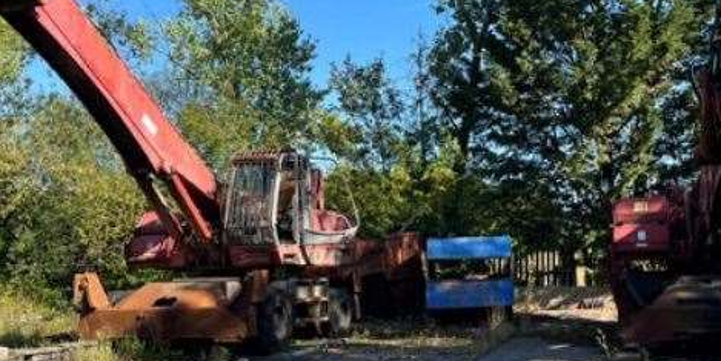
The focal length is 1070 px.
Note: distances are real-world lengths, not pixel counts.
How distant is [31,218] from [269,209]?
12500 mm

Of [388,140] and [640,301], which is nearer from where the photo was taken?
[640,301]

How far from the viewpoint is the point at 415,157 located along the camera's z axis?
3110 centimetres

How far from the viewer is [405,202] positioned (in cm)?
2572

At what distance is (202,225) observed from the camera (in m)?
15.2

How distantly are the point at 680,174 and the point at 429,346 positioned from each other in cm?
1218

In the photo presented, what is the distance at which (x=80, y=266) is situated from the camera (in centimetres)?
2494

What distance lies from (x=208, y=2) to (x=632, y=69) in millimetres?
17702

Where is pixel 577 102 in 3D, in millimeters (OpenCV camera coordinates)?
(5074, -1841, 25164)

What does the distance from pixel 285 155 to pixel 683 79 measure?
13.8 m

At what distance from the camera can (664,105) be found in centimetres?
2602

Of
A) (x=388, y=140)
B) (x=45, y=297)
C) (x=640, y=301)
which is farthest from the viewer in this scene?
(x=388, y=140)

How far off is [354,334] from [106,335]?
5.22 m

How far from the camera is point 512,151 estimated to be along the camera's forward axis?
26337 millimetres

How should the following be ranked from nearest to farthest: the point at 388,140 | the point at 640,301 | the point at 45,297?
the point at 640,301, the point at 45,297, the point at 388,140

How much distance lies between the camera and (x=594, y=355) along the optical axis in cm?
1382

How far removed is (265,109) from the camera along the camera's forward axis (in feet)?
114

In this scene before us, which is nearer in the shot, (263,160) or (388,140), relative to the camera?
(263,160)

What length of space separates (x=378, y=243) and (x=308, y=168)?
4157mm

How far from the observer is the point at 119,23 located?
3847cm

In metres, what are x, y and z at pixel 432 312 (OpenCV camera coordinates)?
(1.30, 2.38, 19.40)

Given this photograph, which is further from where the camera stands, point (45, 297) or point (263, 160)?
point (45, 297)

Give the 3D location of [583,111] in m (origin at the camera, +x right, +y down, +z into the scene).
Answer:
(5.21, -1.62, 25.15)
